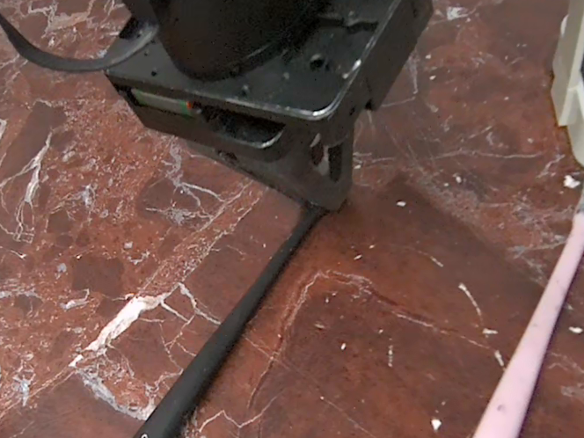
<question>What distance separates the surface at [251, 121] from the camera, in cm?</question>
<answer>I'd estimate 20.1cm.</answer>
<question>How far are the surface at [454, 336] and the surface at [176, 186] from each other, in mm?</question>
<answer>They're about 158mm apart.</answer>
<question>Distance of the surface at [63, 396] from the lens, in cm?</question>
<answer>Its depth is about 24.6cm.</answer>
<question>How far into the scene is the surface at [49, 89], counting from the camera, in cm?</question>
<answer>Roughly 40.0cm from the viewpoint.</answer>
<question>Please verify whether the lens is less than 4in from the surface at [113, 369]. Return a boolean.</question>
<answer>false</answer>
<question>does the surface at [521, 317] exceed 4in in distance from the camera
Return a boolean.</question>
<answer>true</answer>
